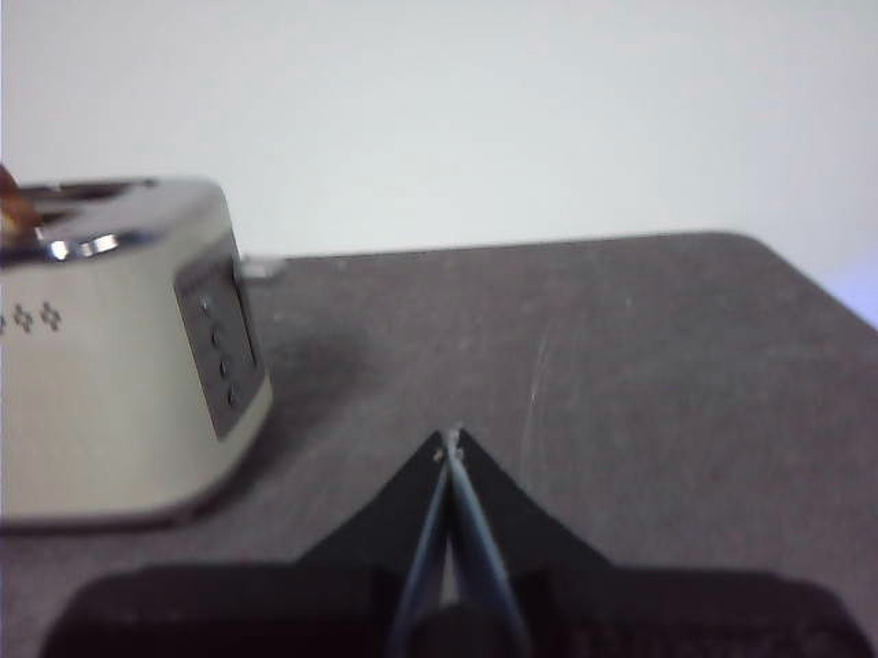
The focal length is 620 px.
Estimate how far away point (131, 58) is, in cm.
70.0
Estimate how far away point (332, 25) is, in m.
0.678
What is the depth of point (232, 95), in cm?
71.3
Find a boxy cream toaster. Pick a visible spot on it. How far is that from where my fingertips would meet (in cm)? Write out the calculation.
Where the fingertips would meet: pixel (455, 475), depth ~ 12.3 cm
Boxy cream toaster: pixel (135, 394), depth ~ 32.0 cm
Ahead = object depth - fingertip depth = 32.0 - 12.3 = 19.7 cm
Right of the fingertips ~ -16.3 cm
Down from the fingertips ~ 0.5 cm
Total distance = sqrt(ahead**2 + right**2 + down**2) = sqrt(19.7**2 + (-16.3)**2 + 0.5**2) = 25.6 cm
